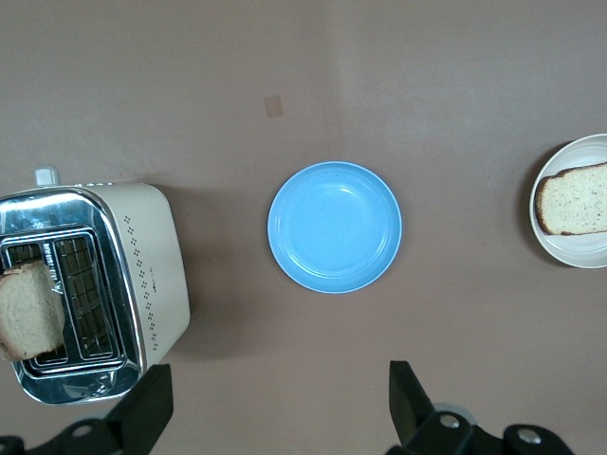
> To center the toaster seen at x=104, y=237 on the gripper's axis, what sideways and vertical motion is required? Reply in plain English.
I'd say 20.6 centimetres to the left and 3.6 centimetres up.
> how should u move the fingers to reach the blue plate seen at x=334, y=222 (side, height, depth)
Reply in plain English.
Travel 5.2 centimetres to the right, 4.1 centimetres up and 39.9 centimetres forward.
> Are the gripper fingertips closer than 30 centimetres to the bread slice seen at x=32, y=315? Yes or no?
no
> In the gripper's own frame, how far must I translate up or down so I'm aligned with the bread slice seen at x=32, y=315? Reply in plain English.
The gripper's vertical error to the bread slice seen at x=32, y=315, expressed in its own frame, is 4.7 centimetres down.
